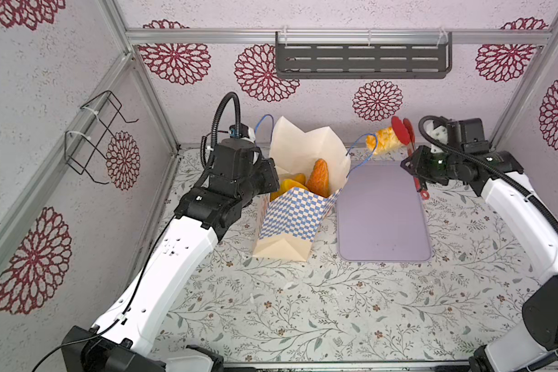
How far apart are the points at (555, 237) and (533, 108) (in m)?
0.75
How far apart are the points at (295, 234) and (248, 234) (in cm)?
20.6
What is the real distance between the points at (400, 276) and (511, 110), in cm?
69.2
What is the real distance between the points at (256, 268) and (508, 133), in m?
0.98
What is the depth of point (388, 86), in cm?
110.7
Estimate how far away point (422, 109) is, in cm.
117.5
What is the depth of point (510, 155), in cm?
58.9
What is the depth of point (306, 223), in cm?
83.0
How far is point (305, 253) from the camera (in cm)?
92.5
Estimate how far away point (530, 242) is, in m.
0.50
